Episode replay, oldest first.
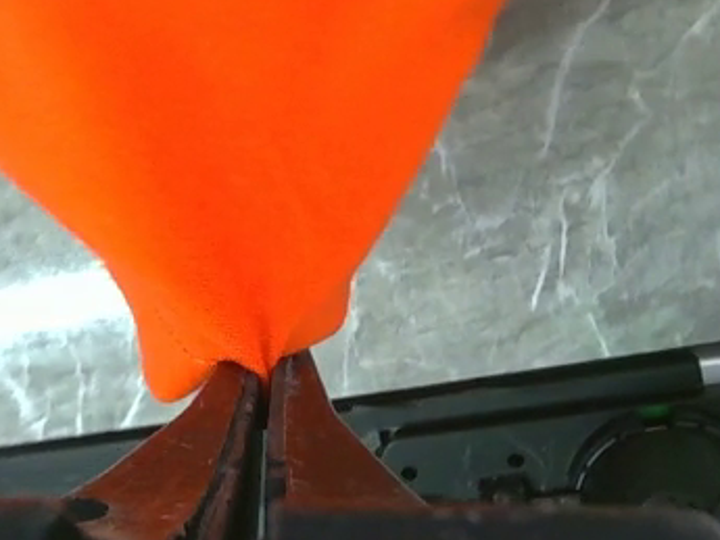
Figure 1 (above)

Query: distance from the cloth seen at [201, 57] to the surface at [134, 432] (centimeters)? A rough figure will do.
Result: 16
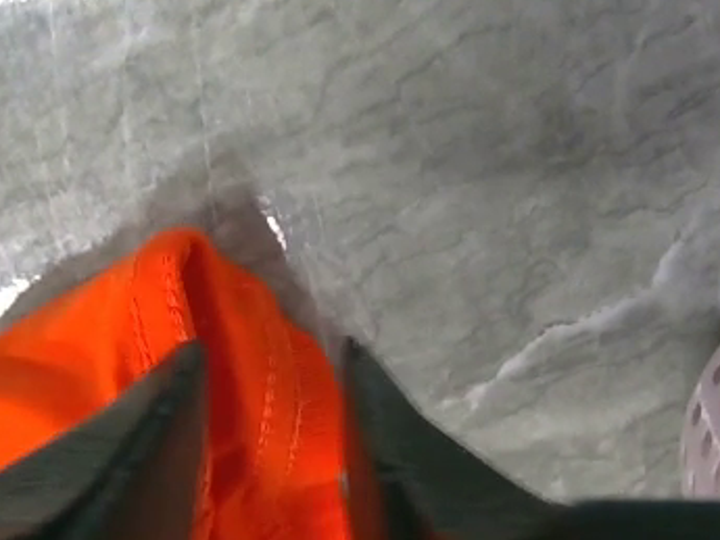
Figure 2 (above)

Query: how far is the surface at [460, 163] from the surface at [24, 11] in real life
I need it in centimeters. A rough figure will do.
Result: 10
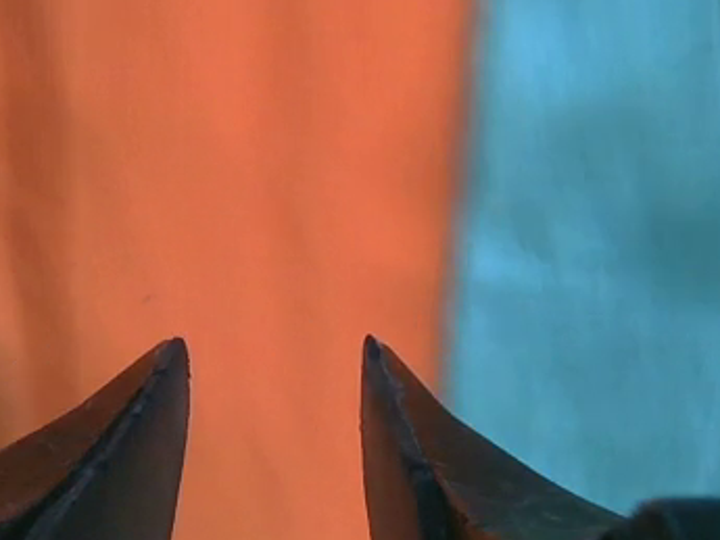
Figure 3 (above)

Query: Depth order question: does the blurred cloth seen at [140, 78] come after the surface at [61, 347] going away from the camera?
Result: no
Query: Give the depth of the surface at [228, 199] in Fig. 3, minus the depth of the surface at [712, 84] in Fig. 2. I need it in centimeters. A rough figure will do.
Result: 5
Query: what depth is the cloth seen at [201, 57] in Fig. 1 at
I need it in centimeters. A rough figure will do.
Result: 28
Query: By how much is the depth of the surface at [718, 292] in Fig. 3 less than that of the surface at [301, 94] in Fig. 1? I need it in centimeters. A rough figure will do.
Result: 7
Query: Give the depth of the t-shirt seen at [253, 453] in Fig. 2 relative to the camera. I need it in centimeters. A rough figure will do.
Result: 20
